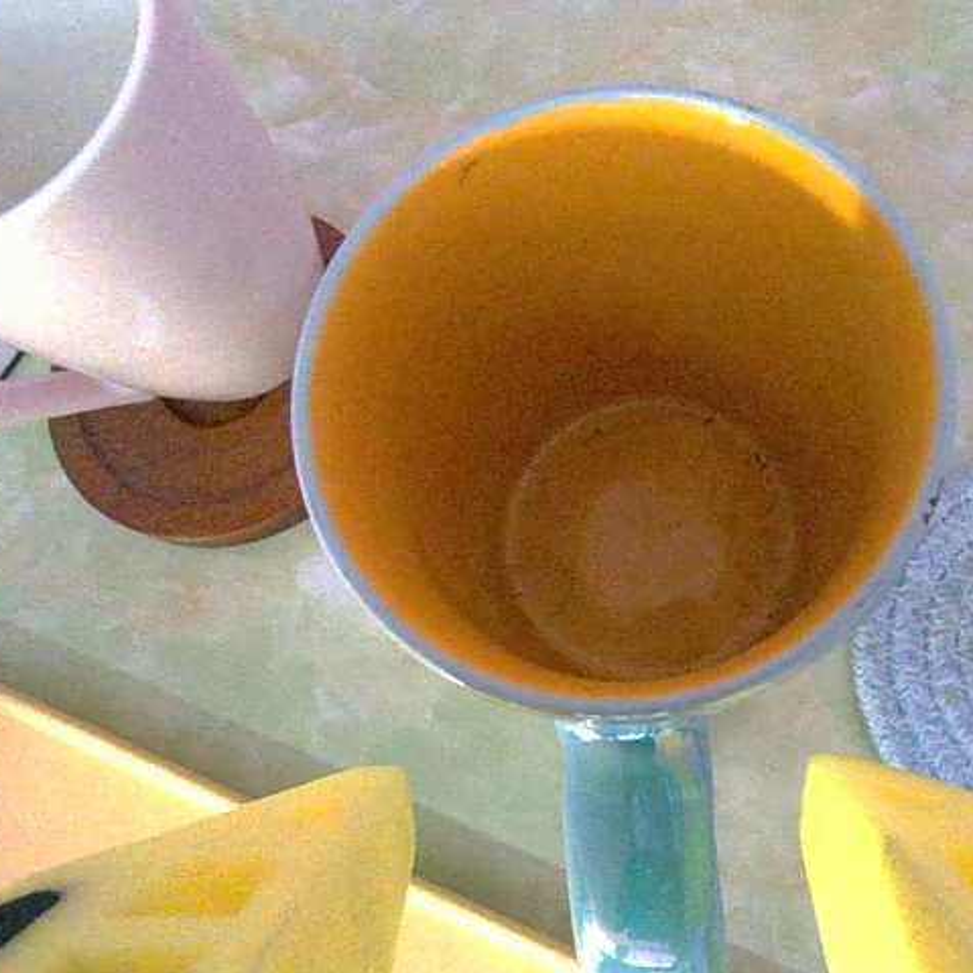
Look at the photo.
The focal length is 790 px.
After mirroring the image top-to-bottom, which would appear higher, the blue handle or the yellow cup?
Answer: The blue handle.
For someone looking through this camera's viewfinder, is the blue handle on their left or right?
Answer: Right.
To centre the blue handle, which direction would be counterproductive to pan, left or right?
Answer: Left.
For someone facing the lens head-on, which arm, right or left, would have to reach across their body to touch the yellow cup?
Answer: Right.
